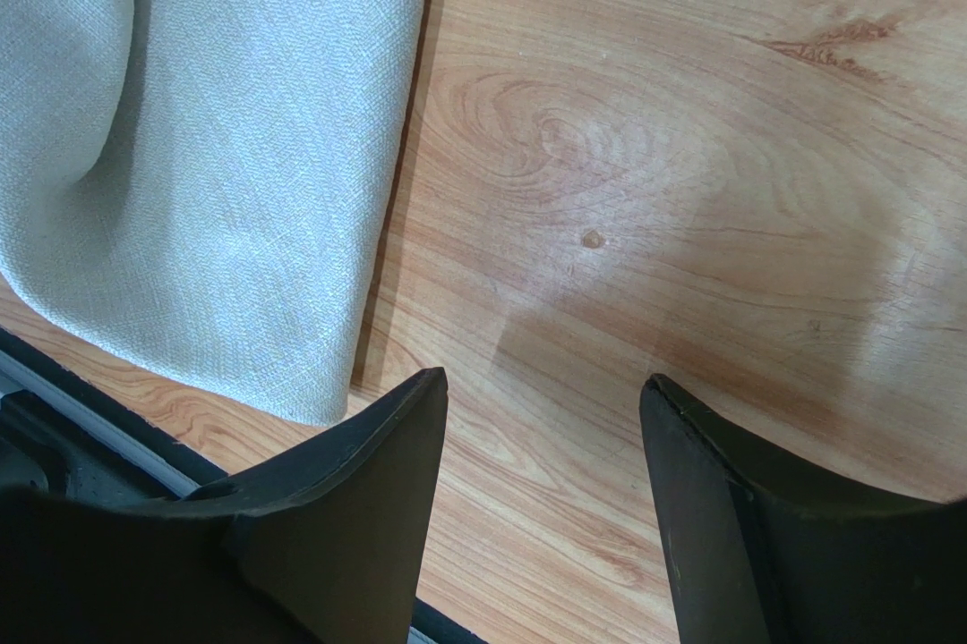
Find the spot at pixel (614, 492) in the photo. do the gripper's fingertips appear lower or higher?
The gripper's fingertips are higher in the photo.
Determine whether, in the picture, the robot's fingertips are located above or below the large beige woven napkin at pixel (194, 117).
The robot's fingertips appear below the large beige woven napkin at pixel (194, 117) in the picture.
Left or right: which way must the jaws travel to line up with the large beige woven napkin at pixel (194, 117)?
Left, I think.
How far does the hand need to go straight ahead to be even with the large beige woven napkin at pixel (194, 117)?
Around 81 mm forward.
